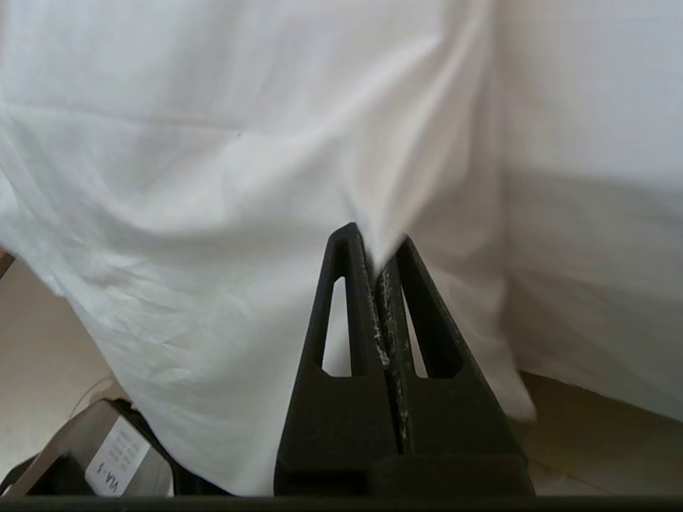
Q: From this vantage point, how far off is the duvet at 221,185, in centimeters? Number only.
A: 17.5
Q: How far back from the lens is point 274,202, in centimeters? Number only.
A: 16.1
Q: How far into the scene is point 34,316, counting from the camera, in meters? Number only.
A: 1.589
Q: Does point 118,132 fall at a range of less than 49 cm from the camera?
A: yes
